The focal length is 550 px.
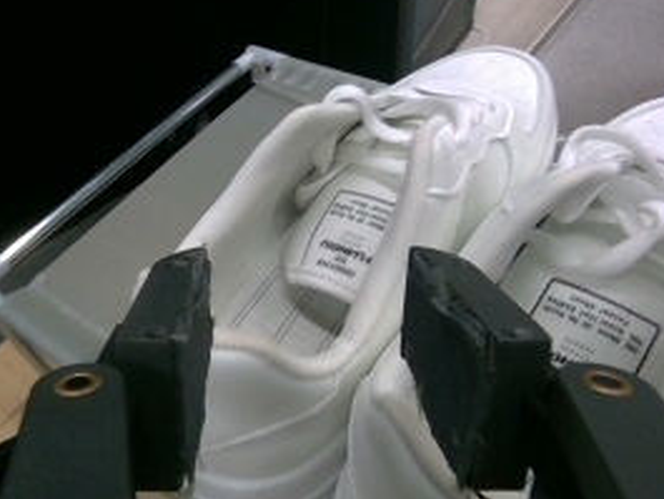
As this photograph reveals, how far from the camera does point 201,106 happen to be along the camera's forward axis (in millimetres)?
397

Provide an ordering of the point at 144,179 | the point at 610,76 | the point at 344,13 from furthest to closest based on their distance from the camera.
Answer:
the point at 610,76, the point at 344,13, the point at 144,179

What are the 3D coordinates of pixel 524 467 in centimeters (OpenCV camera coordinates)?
(2.7, 3.1, 7.9)

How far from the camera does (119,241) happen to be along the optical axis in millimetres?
301

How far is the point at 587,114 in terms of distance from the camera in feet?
5.102

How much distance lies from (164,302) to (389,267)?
4.06 inches

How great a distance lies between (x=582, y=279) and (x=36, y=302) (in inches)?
9.96

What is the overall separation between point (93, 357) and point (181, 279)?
18.5 cm

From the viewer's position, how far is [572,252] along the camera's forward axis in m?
0.203

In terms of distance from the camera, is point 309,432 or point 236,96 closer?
point 309,432

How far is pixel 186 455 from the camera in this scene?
7.6 cm

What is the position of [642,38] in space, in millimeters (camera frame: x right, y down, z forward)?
(912, -625, 1751)

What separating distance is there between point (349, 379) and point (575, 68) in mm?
1766

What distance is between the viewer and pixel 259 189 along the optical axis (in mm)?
217

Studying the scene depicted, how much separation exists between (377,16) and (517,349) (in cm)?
136.3

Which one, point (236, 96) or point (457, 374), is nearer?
point (457, 374)

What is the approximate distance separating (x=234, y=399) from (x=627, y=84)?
176.9cm

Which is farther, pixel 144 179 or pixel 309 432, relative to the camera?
pixel 144 179

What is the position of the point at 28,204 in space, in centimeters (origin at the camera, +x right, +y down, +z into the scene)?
(-69.0, -10.4, 116.5)

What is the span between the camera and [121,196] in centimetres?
35.3

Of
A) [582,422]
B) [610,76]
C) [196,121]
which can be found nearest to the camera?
[582,422]

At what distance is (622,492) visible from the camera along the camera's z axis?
0.056 m

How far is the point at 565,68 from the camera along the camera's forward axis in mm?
1688
